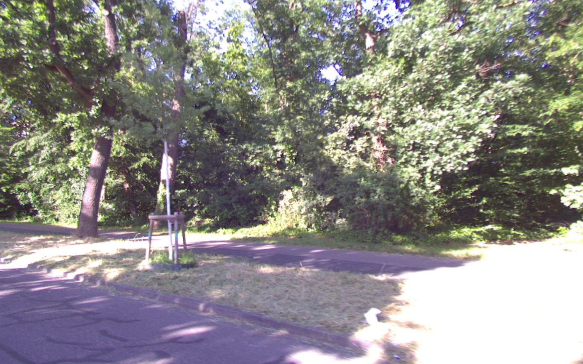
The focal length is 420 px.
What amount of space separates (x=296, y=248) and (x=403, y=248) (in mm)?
2871

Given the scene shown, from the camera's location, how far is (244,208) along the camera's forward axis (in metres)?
19.2

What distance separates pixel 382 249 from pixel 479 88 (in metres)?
5.04

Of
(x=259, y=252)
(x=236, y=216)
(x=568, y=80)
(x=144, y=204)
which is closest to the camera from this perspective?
(x=259, y=252)

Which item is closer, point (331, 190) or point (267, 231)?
point (331, 190)

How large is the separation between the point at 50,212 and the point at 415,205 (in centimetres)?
2329

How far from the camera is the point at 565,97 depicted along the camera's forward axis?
12022mm

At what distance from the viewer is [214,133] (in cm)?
2275

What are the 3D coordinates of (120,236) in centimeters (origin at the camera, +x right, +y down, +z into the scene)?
(-704, 216, 1663)

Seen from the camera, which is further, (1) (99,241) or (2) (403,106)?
(1) (99,241)

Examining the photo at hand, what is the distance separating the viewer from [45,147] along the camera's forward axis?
23.9 metres

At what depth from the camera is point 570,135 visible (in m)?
13.8

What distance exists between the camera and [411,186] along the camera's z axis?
44.9 feet

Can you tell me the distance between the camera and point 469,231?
1578 cm

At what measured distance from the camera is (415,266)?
352 inches

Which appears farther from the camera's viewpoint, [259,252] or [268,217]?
[268,217]

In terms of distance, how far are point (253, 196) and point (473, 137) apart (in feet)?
32.5

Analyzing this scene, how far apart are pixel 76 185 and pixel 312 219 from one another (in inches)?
562

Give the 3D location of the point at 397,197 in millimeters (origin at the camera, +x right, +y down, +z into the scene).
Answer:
(3152, 472, 13062)

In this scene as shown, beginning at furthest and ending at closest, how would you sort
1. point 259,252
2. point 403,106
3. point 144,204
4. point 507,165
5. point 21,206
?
point 21,206 → point 144,204 → point 507,165 → point 403,106 → point 259,252

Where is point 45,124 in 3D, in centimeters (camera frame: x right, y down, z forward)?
(-1457, -338, 2377)

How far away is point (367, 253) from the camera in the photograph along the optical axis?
10807 mm

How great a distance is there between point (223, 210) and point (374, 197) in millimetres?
7944
